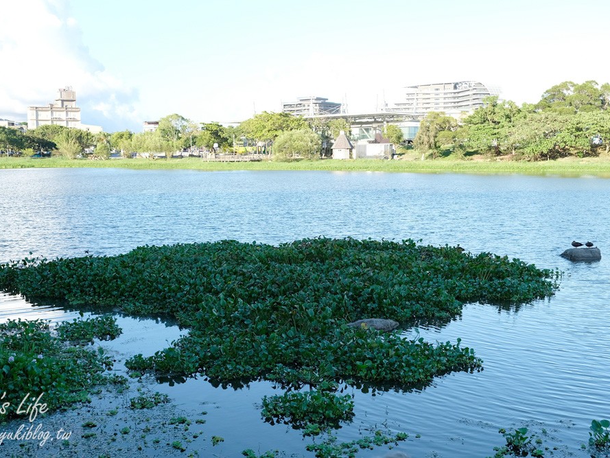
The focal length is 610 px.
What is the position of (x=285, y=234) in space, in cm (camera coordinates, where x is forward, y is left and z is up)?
(2841, 89, -26)

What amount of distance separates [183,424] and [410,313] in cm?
700

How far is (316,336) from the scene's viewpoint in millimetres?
11671

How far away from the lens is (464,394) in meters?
10.1

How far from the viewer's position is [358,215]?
36445 mm

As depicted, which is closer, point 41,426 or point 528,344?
point 41,426

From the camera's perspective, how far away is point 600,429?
325 inches

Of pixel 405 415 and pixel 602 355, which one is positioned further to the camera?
pixel 602 355

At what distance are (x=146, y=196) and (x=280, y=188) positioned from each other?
1347 cm

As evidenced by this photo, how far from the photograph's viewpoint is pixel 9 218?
112 ft

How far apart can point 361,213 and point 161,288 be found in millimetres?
23536

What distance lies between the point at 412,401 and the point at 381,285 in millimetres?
5312

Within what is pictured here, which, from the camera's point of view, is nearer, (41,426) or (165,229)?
(41,426)

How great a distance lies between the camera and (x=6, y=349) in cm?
1061

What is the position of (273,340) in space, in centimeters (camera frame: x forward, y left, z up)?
(1119, 58, -204)

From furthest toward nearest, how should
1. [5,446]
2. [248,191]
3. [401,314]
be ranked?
1. [248,191]
2. [401,314]
3. [5,446]

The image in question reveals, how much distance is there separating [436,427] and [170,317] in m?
7.66

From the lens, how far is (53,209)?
40.0 m

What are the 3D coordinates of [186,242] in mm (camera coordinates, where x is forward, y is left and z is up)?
(26248, 5107, -561)

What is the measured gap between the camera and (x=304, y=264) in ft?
55.4

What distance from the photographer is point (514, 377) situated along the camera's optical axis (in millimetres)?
10895

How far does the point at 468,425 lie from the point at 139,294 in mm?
9112

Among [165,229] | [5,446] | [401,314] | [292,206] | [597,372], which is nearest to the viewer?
[5,446]
